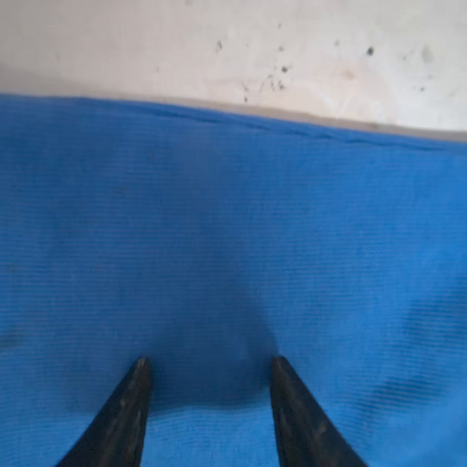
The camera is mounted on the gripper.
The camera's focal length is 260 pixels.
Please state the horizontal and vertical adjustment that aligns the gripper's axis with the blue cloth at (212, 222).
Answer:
Shift 0.1 centimeters to the right and 4.8 centimeters up.
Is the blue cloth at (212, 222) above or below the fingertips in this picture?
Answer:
In the picture, the blue cloth at (212, 222) is above the fingertips.
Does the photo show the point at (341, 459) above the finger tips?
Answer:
No.
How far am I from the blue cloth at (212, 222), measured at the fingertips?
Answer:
5.2 centimeters from the fingertips.
